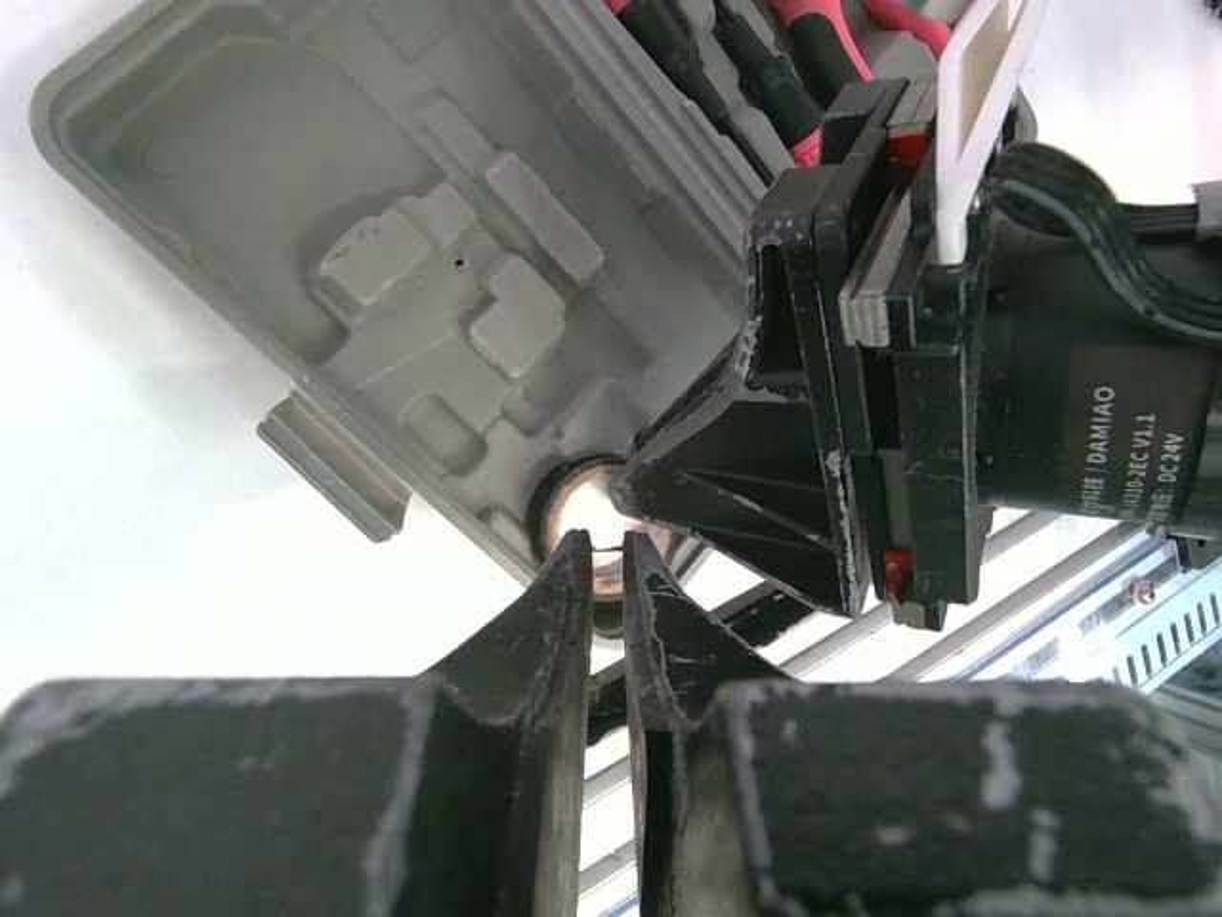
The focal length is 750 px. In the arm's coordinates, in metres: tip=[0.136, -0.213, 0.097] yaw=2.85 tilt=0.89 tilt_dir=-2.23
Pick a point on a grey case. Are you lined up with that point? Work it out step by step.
Grey case: at (455, 209)
Where the gripper would land if lowered straight down: (505, 508)
Offset right in the image ≈ -0.013 m
Offset up in the image ≈ 0.085 m
Image right, in the arm's axes = (cos(yaw), sin(yaw)) = (cos(2.85), sin(2.85)) = (-0.958, 0.287)
Image up, in the arm's axes = (-sin(yaw), cos(yaw)) = (-0.287, -0.958)
Move = offset right × image right + offset up × image up = -0.013 × (-0.958, 0.287) + 0.085 × (-0.287, -0.958) = (-0.012, -0.085) m
New position = tip + move = (0.136, -0.213) + (-0.012, -0.085) = (0.124, -0.298) m
Distance to move = √((-0.012)² + (-0.085)²) = 0.086 m
Lined up (within 0.02 m)? 0.086 ≥ 0.02, so no
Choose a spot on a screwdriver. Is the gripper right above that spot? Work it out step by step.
Screwdriver: at (770, 85)
Where the gripper would land if lowered straight down: (505, 508)
Offset right in the image ≈ 0.088 m
Offset up in the image ≈ 0.132 m
Image right, in the arm's axes = (cos(yaw), sin(yaw)) = (cos(2.85), sin(2.85)) = (-0.958, 0.287)
Image up, in the arm's axes = (-sin(yaw), cos(yaw)) = (-0.287, -0.958)
Move = offset right × image right + offset up × image up = 0.088 × (-0.958, 0.287) + 0.132 × (-0.287, -0.958) = (-0.122, -0.101) m
New position = tip + move = (0.136, -0.213) + (-0.122, -0.101) = (0.014, -0.314) m
Distance to move = √((-0.122)² + (-0.101)²) = 0.158 m
Lined up (within 0.02 m)? 0.158 ≥ 0.02, so no
